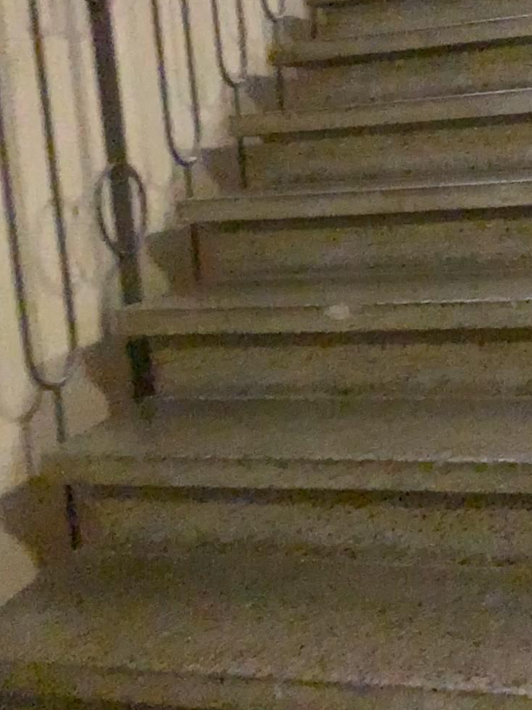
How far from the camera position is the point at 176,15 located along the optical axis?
2.54m

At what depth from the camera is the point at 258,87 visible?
2.80 metres

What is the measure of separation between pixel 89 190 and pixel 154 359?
0.39 meters

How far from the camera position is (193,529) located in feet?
5.87

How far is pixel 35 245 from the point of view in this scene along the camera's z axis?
2.05 metres

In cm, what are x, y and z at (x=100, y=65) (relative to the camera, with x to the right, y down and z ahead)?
(-33, -57, 228)

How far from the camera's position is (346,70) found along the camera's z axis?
2788 millimetres

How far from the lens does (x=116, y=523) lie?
1.82 m

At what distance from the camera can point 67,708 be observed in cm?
155

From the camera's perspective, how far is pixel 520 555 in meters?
1.60

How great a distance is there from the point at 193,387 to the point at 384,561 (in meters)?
0.53

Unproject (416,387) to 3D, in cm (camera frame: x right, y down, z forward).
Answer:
(24, 5, 188)

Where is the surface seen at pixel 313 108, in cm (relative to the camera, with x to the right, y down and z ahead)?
(11, -57, 265)

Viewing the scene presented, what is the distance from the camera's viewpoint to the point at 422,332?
6.40 ft
